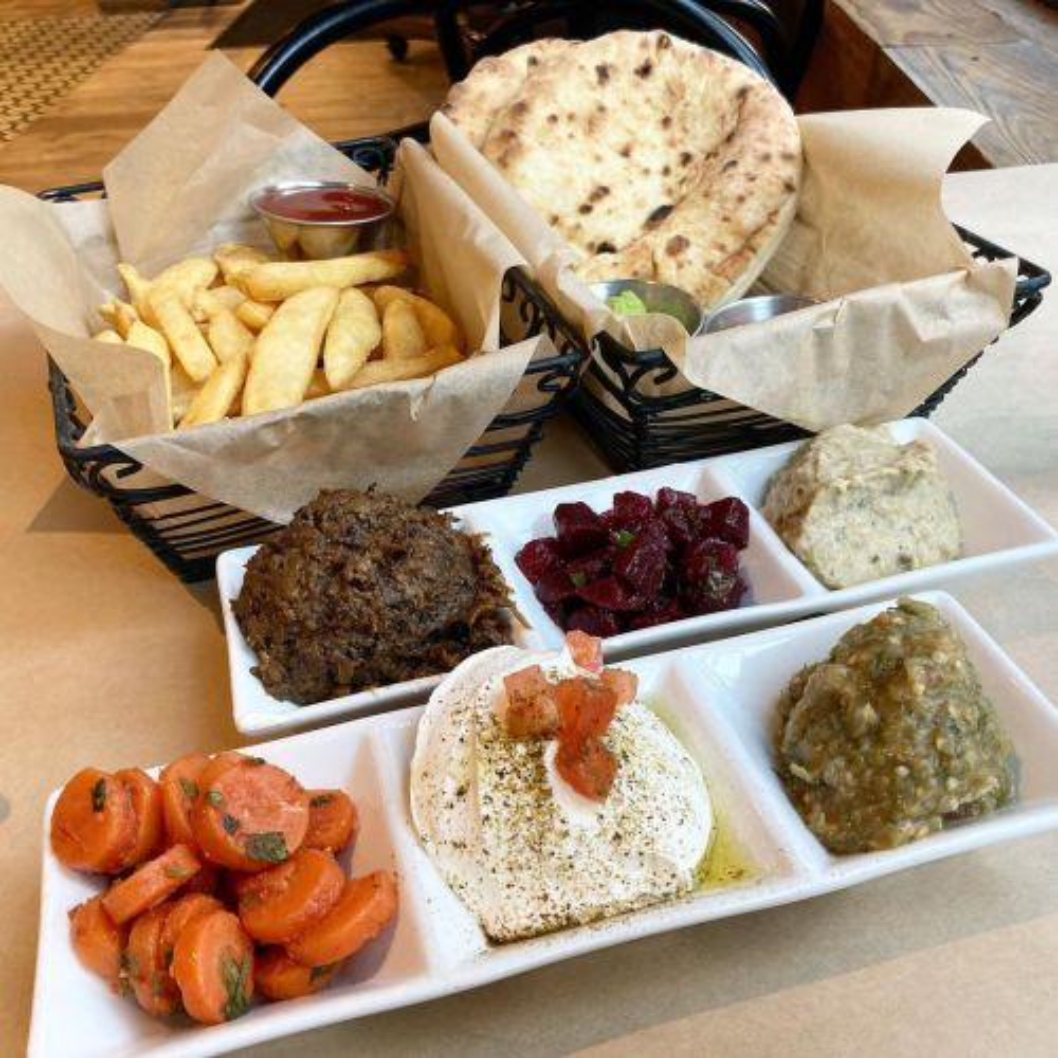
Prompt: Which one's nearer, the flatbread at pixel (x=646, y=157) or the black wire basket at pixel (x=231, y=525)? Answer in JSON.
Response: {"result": "black wire basket"}

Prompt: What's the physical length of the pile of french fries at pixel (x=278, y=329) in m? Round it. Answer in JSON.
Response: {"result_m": 0.15}

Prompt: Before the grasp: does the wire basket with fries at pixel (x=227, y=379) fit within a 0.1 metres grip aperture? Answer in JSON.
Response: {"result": false}

